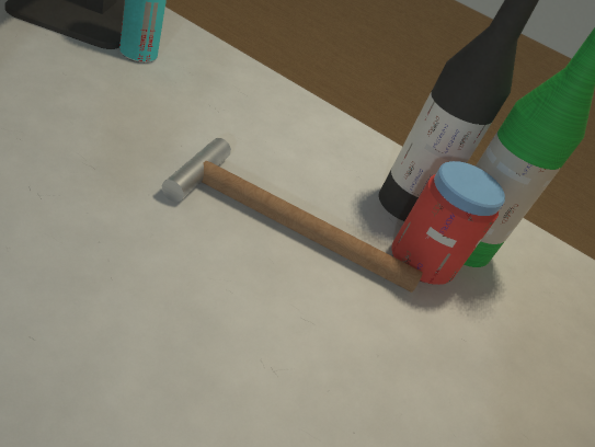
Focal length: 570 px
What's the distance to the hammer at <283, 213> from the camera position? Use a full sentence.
The camera is separated from the hammer at <283, 213> by 62.2 cm.
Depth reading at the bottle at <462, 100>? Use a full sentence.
From where the picture was taken, the bottle at <462, 100> is about 61.1 cm away.
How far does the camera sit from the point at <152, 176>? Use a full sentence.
The distance between the camera and the point at <152, 176> comes out to 63.1 cm.
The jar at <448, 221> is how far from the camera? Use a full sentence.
From the lens, the jar at <448, 221> is about 58.1 cm away.
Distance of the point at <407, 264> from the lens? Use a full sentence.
In this image, the depth of the point at <407, 264> is roughly 61.5 cm.
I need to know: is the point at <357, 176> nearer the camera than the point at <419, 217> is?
No.
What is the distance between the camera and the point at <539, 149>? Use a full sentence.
The distance between the camera and the point at <539, 149> comes out to 58.3 cm.
